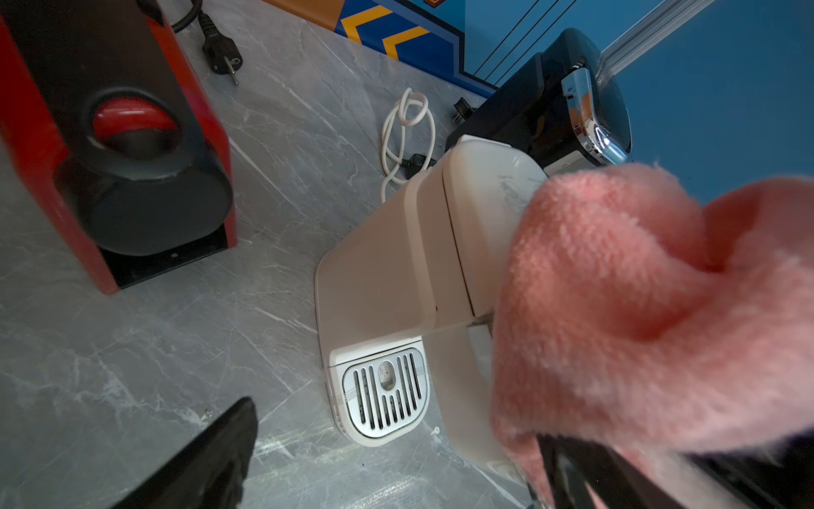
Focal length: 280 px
[request] What translation, sideways and vertical only, points the jaws at the black plug at pixel (x=221, y=54), in centimetres?
[reply] Left: 20.1 cm / up: 12.8 cm
[request] For the black coffee machine at pixel (x=558, y=117), what's the left/right correction for the gripper, in centimetres?
[reply] Right: 19.9 cm
[request] How far ahead, along the approach direction, is the black coffee machine at pixel (x=558, y=117) from the gripper fingers, in centimetres?
[reply] 32.2 cm
[request] Tell me how much farther the gripper must advance to line up with the black plug at pixel (x=221, y=54). (in centimetres)
[reply] 32.2 cm
